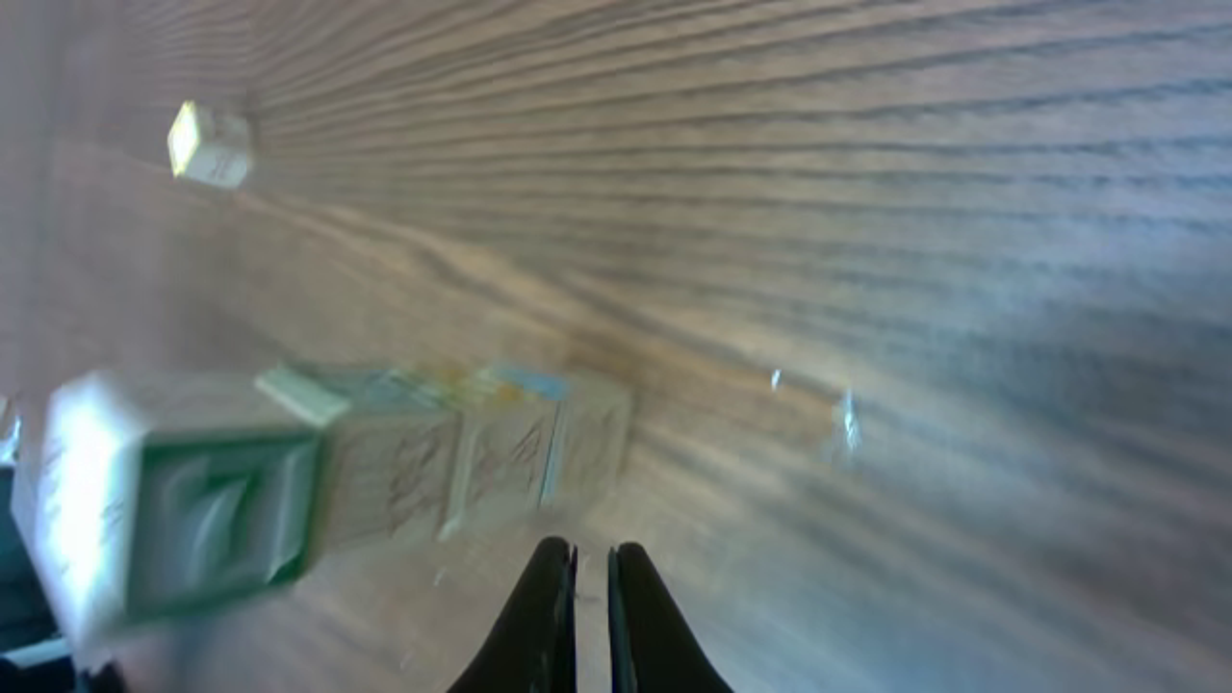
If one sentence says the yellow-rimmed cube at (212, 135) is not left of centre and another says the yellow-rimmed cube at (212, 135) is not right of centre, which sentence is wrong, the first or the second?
the first
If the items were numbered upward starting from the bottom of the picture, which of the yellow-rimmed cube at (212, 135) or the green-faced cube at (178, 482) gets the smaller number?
the green-faced cube
